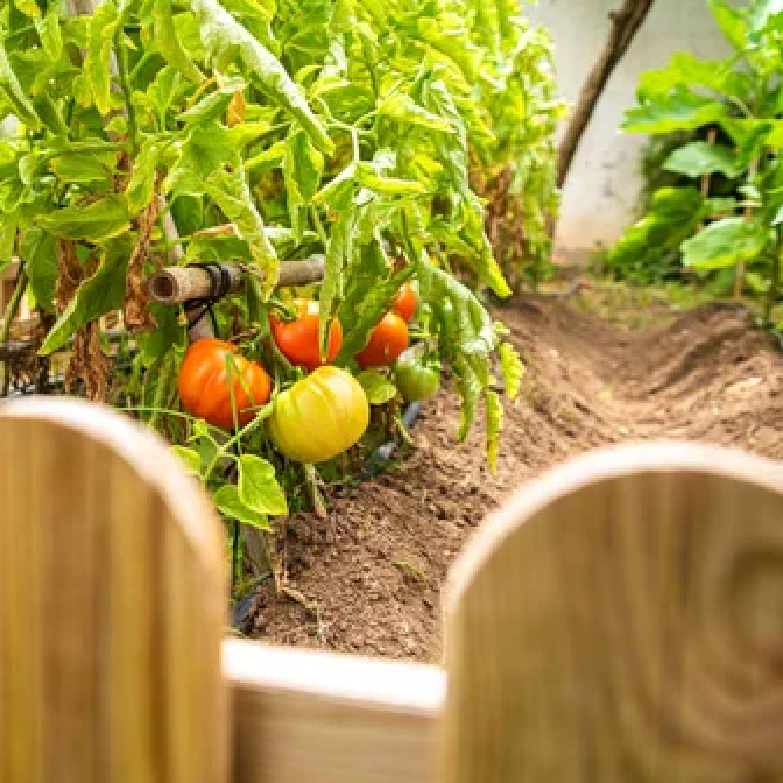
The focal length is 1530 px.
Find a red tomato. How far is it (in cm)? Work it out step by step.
Pixel: (220, 383)
Opposite edges: (185, 360), (257, 408)
Span in the image = √((257 − 185)² + (408 − 360)²) = 87 px
Actual span ≈ 7.7 cm
Distance from the camera = focal length × actual span / span in the image = 1530 × 7.7 / 87 = 135.4 cm
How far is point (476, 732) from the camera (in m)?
0.760
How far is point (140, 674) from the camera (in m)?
0.781
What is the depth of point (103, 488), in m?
0.770
